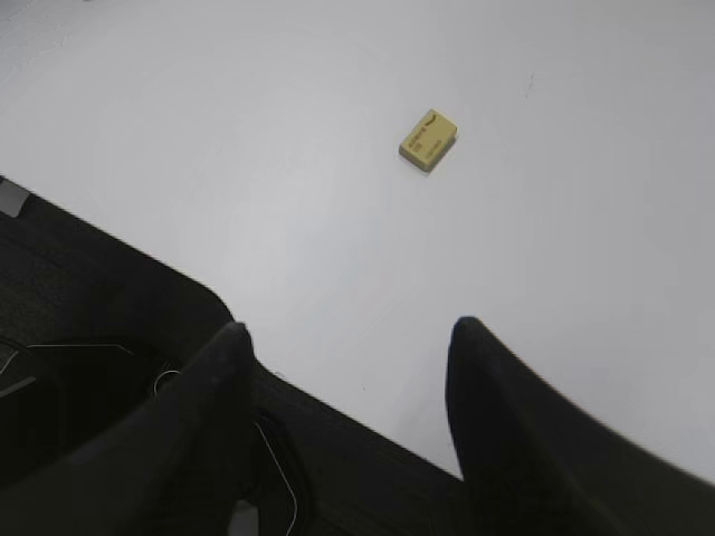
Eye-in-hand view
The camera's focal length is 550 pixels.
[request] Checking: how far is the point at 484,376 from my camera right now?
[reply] Maybe 9.5 cm.
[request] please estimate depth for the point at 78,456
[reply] Around 7.2 cm.
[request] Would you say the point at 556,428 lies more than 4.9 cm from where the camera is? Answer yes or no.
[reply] yes
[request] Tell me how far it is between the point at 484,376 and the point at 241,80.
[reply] 30.4 cm or so.
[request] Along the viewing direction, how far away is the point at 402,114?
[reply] About 34.7 cm.
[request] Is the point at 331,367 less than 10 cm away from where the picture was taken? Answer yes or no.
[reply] no
